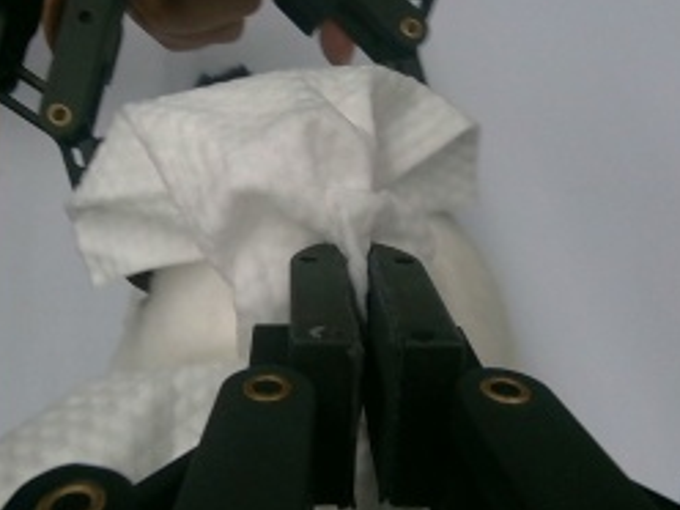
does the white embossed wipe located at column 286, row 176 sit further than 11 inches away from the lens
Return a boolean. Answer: false
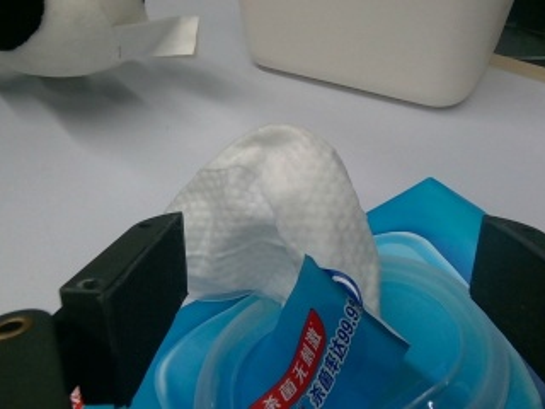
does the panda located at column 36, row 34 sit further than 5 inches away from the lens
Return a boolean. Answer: true
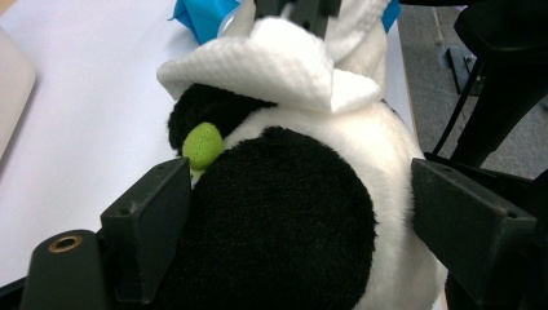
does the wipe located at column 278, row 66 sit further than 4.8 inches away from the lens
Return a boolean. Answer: false
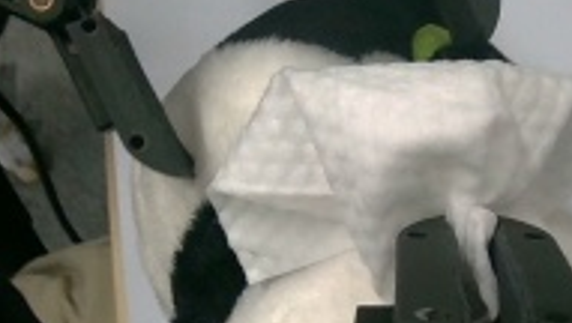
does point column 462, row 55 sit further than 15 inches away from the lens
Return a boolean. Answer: false
